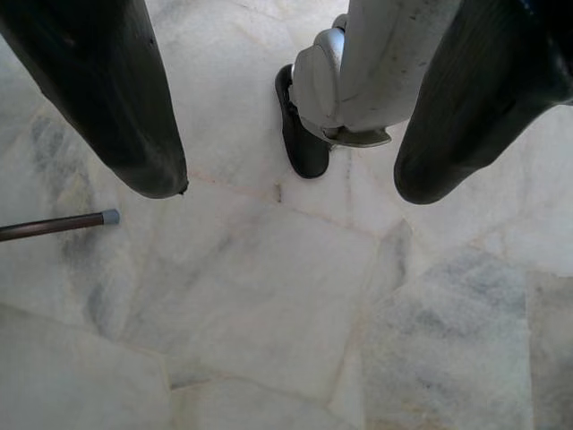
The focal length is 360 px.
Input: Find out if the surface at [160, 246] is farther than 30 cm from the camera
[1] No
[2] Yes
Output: 2
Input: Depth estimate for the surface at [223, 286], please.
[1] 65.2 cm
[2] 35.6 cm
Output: 1
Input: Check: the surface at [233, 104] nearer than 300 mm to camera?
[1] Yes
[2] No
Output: 2
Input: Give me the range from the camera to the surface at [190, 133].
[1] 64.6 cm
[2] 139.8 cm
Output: 1
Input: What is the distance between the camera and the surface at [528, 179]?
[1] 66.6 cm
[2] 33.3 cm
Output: 1
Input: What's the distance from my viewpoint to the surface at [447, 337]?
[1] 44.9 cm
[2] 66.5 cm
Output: 2
